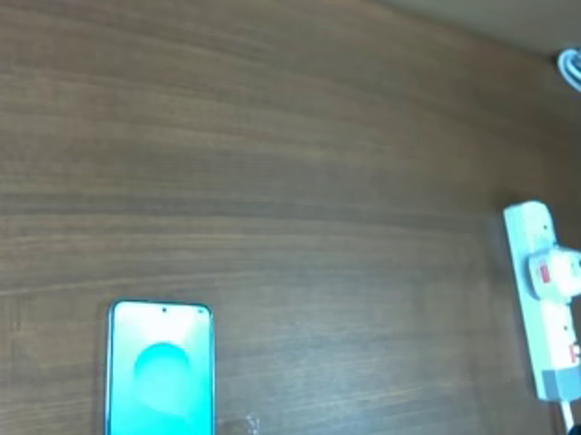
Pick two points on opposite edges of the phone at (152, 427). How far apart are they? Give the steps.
Actual size ≈ 6.8 cm
Endpoints: (106, 427), (213, 427)
Size in the image = 213 - 106 = 107 px
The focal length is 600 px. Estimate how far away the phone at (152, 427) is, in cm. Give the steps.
Depth = focal length · actual size / size in the image = 600 · 6.8 / 107 = 38.1 cm
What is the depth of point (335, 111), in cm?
53.0
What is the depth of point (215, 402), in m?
0.399
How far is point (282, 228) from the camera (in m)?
0.465
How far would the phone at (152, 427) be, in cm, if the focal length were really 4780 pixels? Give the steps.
Depth = focal length · actual size / size in the image = 4780 · 6.8 / 107 = 303.8 cm
